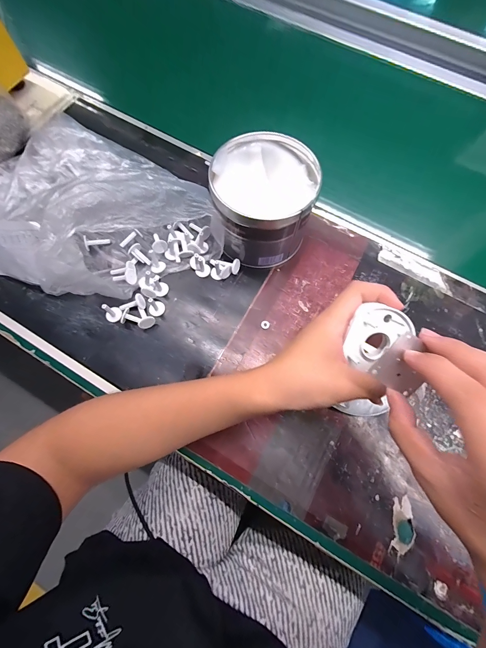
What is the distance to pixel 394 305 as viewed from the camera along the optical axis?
0.252m

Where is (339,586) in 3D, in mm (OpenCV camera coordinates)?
(146, 401, 429)

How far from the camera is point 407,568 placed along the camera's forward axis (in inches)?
11.38

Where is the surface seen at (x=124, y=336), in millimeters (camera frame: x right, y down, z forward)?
(-153, 16, 365)

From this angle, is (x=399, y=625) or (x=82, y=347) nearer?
(x=82, y=347)

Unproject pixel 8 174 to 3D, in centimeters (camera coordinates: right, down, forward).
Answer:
(-33.1, -21.2, 39.8)

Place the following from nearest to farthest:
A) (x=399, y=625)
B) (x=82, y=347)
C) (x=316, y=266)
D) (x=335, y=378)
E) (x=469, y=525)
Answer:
(x=469, y=525)
(x=335, y=378)
(x=82, y=347)
(x=316, y=266)
(x=399, y=625)

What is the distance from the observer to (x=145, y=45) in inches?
39.37

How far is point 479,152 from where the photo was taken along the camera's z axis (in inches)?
24.06

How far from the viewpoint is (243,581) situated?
42.2 centimetres

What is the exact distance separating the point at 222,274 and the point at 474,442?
1.001 ft

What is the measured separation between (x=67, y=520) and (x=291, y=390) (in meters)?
0.407

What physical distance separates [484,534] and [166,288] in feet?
1.209

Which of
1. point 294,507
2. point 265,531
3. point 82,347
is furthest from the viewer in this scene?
point 265,531

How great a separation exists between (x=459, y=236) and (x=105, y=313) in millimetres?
931

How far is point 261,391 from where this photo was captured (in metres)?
0.238

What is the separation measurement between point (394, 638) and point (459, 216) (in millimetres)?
1201

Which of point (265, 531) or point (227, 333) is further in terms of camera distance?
point (265, 531)

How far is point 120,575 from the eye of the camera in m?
0.288

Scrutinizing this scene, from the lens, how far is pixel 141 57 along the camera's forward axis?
1.050 meters

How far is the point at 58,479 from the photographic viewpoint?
259 mm

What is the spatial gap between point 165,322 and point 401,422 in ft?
0.932

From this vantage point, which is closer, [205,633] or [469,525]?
[469,525]
